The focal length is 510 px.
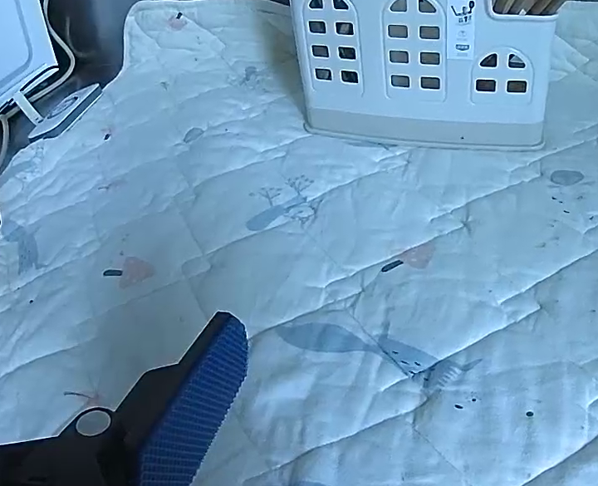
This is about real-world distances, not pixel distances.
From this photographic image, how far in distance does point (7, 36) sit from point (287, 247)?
20.12 inches

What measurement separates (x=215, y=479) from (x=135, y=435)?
0.505 ft

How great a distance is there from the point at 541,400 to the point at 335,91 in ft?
0.887

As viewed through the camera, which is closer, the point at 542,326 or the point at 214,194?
the point at 542,326

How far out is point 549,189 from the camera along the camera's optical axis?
0.314m

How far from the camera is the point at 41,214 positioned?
0.394 meters

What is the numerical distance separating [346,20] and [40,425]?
0.326 meters

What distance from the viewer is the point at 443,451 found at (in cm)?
20.5

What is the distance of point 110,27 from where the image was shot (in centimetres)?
63.7

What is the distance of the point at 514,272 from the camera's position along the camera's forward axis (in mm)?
269

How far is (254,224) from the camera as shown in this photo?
34.1 cm

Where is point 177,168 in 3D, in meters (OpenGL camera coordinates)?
(-0.101, 0.058, -0.409)

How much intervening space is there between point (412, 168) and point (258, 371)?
18.6 cm

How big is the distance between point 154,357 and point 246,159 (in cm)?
18.4

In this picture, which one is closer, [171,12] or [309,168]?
[309,168]

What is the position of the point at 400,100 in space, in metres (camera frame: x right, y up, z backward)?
(0.073, 0.104, -0.361)

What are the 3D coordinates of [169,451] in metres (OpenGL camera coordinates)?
(-0.025, -0.037, -0.085)

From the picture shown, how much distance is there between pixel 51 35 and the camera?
0.652 m

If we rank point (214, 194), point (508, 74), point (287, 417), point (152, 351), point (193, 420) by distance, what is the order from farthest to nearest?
point (214, 194) → point (508, 74) → point (152, 351) → point (287, 417) → point (193, 420)

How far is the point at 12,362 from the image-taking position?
0.283 metres

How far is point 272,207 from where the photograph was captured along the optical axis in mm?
350

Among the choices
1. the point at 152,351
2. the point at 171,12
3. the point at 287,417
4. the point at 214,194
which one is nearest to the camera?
the point at 287,417

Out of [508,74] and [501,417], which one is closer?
[501,417]
